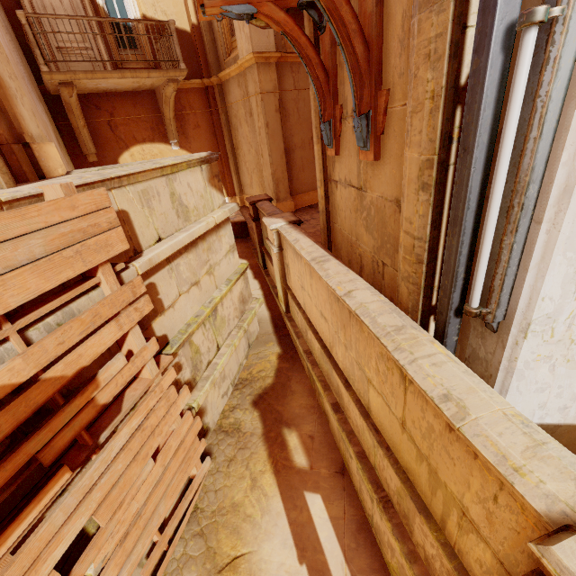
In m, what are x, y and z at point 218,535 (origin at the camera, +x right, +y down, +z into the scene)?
(-0.90, 3.21, 3.73)

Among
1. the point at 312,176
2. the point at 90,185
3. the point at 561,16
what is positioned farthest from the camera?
the point at 312,176

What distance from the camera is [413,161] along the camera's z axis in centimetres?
188

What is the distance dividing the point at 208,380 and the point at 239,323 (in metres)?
1.48

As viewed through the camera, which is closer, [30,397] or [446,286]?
[446,286]

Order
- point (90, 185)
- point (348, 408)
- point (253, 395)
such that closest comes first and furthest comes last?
point (90, 185), point (348, 408), point (253, 395)

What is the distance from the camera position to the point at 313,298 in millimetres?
3836

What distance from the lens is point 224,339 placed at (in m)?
5.25

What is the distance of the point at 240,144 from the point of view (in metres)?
10.9

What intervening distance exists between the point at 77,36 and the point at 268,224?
902 centimetres

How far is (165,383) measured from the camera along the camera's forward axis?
343 centimetres

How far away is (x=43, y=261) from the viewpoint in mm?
2146

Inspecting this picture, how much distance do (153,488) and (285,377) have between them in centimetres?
283

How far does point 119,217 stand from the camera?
10.3 feet

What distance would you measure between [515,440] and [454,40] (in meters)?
1.99

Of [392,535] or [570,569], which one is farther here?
[392,535]

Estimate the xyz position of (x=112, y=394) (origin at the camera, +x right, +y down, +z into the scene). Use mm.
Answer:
(-1671, 1013, 2734)

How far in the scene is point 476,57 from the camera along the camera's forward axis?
1.36 meters

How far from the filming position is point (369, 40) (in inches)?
86.4

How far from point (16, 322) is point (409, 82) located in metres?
3.12

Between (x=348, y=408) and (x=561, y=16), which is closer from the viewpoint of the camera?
(x=561, y=16)

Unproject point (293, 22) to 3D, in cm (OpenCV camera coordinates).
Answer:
(6, -264, 286)

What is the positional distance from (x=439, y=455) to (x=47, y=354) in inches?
112
